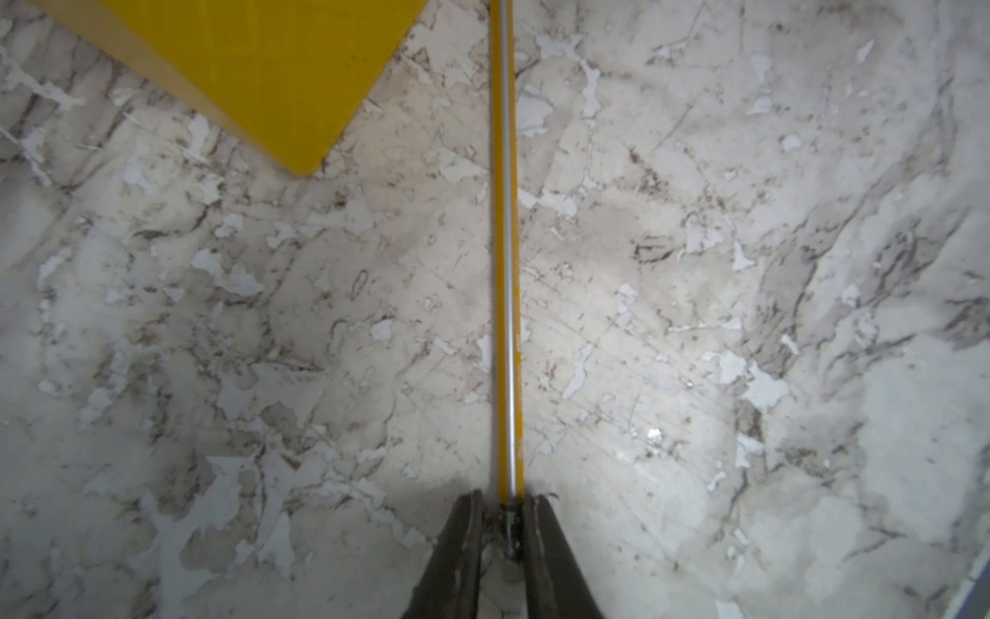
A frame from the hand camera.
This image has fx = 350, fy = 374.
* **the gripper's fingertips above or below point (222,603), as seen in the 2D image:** above
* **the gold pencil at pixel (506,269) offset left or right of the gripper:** right: 0.2 centimetres
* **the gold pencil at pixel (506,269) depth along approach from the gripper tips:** 3.6 centimetres
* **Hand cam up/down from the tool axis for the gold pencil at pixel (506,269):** up
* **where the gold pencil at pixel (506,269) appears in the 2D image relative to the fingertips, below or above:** above
